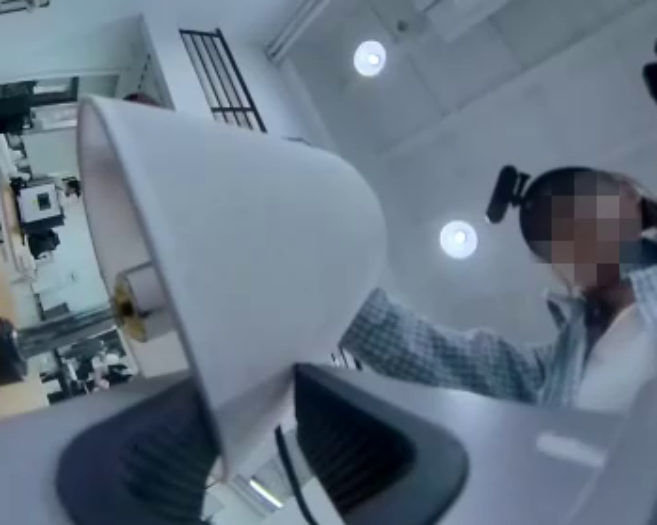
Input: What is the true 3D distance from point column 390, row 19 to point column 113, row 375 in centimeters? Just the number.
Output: 571
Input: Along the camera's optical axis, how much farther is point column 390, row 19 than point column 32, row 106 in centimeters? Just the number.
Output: 129
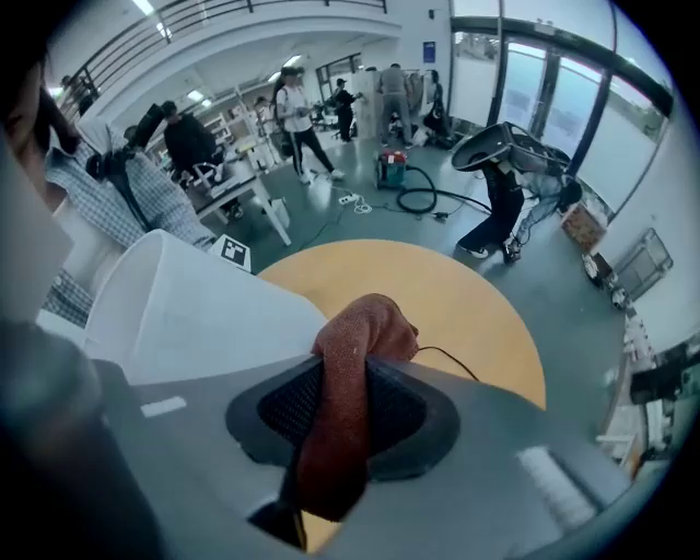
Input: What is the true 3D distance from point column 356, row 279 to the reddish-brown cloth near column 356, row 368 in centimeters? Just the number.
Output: 34
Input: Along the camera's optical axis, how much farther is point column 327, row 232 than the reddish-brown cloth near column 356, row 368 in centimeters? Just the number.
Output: 147
